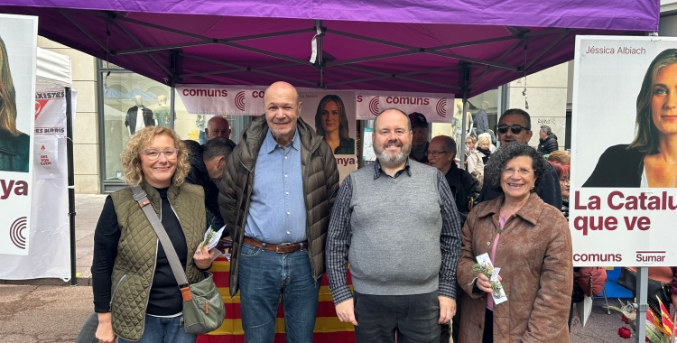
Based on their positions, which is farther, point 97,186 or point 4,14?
point 97,186

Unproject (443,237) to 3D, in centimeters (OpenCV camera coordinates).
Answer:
(59, 37, 246)

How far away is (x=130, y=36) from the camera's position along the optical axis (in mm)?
3672

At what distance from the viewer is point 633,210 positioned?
8.50 feet

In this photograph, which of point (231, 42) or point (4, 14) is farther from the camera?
point (231, 42)

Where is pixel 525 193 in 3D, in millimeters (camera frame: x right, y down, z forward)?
(1005, 119, 2367)

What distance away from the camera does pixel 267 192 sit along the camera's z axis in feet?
8.15

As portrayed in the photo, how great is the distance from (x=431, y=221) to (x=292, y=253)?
80 centimetres

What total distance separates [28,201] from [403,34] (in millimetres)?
2994

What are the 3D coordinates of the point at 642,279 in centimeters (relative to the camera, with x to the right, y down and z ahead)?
(187, 66, 271)

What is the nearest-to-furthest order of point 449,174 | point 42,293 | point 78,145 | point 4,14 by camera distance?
point 4,14 → point 449,174 → point 42,293 → point 78,145

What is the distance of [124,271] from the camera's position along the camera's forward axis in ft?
7.10

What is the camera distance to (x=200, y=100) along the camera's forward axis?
549cm

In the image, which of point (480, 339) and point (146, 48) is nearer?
point (480, 339)

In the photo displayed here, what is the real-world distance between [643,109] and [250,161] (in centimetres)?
228

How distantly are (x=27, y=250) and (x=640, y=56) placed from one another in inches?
138

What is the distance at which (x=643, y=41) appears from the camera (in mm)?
2508

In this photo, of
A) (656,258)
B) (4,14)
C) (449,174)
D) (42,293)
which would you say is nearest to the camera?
(4,14)

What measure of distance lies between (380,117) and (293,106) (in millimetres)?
500

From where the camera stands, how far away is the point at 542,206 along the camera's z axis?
233 centimetres

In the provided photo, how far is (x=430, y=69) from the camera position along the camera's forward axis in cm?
507

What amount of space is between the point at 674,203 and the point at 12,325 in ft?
18.6

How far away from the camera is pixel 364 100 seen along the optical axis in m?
5.56
